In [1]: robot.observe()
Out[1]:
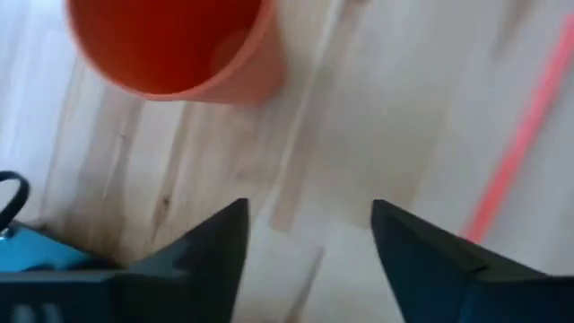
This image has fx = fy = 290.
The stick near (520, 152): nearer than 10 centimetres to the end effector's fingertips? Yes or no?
no
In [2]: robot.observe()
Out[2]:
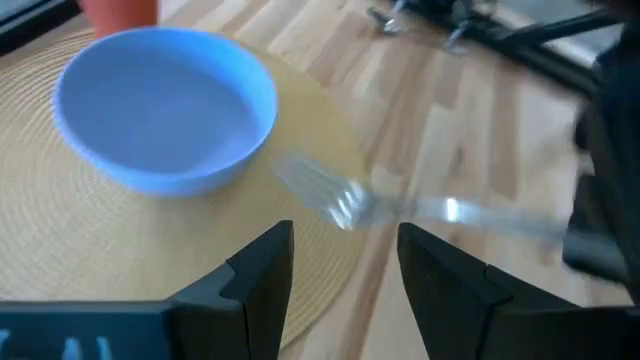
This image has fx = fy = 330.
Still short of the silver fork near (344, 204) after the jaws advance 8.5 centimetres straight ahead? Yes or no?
yes
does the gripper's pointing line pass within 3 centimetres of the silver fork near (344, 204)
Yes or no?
no
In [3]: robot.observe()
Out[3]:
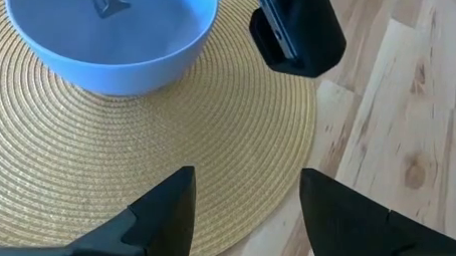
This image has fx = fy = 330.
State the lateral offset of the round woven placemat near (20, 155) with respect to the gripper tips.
left by 16.7 centimetres
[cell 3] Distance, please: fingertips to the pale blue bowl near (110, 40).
24.1 centimetres
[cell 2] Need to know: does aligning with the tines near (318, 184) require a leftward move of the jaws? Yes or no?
yes
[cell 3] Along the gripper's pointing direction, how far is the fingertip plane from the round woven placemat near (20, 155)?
12.9 centimetres
